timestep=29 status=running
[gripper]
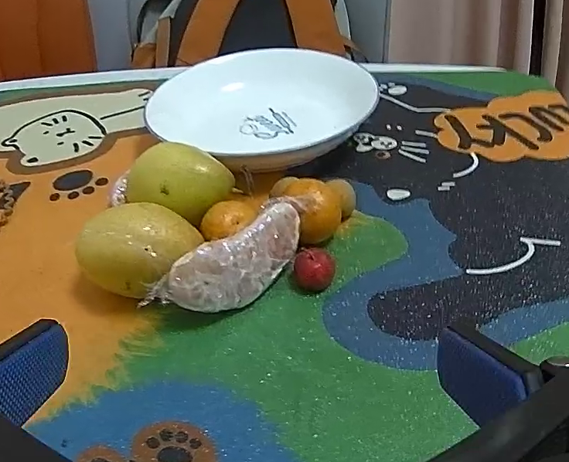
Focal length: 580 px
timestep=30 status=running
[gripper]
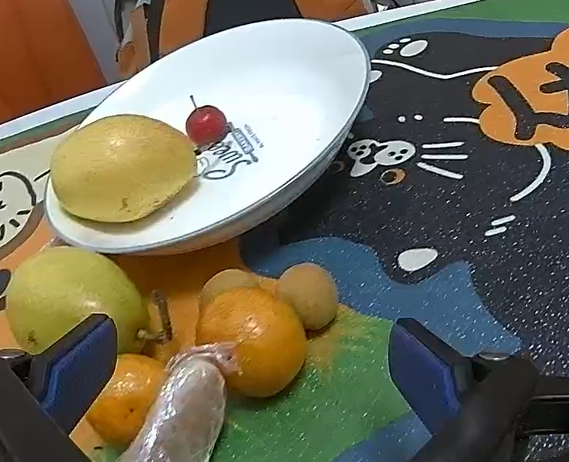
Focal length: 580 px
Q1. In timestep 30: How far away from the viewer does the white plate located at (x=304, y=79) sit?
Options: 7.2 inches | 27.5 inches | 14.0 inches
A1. 14.0 inches

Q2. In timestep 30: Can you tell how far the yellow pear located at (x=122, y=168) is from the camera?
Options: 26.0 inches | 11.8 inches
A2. 11.8 inches

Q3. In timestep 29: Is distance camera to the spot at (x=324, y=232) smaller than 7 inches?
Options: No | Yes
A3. No

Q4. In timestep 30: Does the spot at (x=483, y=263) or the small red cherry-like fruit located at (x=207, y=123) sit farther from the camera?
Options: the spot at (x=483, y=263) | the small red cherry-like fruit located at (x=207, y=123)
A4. the small red cherry-like fruit located at (x=207, y=123)

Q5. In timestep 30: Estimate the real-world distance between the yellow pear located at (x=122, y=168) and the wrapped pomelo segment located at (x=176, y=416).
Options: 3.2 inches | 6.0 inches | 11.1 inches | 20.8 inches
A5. 6.0 inches

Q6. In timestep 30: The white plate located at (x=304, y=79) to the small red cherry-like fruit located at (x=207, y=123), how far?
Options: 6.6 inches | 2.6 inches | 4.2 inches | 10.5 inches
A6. 2.6 inches

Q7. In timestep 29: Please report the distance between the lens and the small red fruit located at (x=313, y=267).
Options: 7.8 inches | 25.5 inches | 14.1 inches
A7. 14.1 inches

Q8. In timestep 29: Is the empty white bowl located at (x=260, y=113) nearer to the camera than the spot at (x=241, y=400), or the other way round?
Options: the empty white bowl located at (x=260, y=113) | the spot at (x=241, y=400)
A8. the spot at (x=241, y=400)

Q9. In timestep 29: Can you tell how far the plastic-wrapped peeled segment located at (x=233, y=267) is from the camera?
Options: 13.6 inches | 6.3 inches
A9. 13.6 inches

